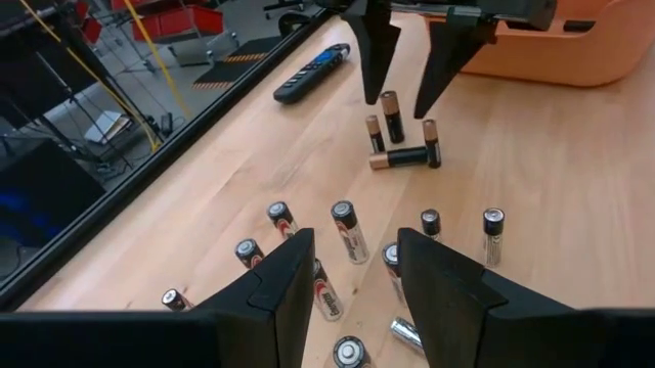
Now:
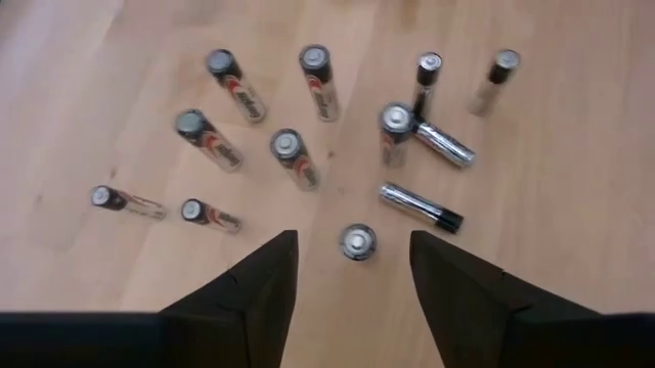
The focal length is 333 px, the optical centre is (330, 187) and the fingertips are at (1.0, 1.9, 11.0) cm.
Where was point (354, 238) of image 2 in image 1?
[345, 348]
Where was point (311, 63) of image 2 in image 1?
[339, 213]
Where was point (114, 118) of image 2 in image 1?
[200, 248]
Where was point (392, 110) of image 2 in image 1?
[392, 248]
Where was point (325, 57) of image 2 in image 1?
[349, 209]
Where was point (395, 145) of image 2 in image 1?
[398, 278]
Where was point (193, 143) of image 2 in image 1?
[245, 264]
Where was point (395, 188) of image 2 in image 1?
[404, 324]
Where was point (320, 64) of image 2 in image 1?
[345, 213]
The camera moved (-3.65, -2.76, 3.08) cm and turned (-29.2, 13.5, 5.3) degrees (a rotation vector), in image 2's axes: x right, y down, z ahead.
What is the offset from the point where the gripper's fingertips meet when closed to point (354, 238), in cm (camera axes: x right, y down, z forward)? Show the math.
Same point in image 1: (345, 348)
Lens distortion: small
With the camera's turn undone = (345, 348) rotated by (29.2, -13.5, -5.3) degrees = (273, 169)
Parallax in x = 273 - 354 = -81 px
Pixels from centre = 273 - 330 = -57 px
Depth = (focal length * move right - pixels from centre * move ahead) / parallax = (333 * (-3.65) - (-57) * 3.08) / (-81) = (-1215.45 - (-175.56)) / (-81) = -1039.89 / (-81) = 12.8 cm
Right of the camera = (x - centre x) * depth / focal length = (354 - 330) * 12.8 / 333 = 0.9 cm
Down from the camera = (y - centre y) * depth / focal length = (238 - 187) * 12.8 / 333 = 2.0 cm
From the fingertips = (right, down, depth) - fingertips = (0.9, 2.0, 12.8) - (1.0, 1.9, 11.0) = (-0.1, 0.1, 1.8) cm
Between the fingers? no
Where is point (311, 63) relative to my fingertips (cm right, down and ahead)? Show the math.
Same point in image 1: (339, 213)
Lens distortion: small
With the camera's turn undone = (339, 213) rotated by (29.2, -13.5, -5.3) degrees = (249, 34)
Parallax in x = 249 - 311 = -62 px
Pixels from centre = 249 - 330 = -81 px
Depth = (focal length * move right - pixels from centre * move ahead) / parallax = (333 * (-3.65) - (-81) * 3.08) / (-62) = (-1215.45 - (-249.48)) / (-62) = -965.97 / (-62) = 15.6 cm
Right of the camera = (x - centre x) * depth / focal length = (311 - 330) * 15.6 / 333 = -0.9 cm
Down from the camera = (y - centre y) * depth / focal length = (63 - 187) * 15.6 / 333 = -5.8 cm
From the fingertips = (right, down, depth) - fingertips = (-0.9, -5.8, 15.6) - (1.0, 1.9, 11.0) = (-1.9, -7.7, 4.6) cm
Between the fingers? no
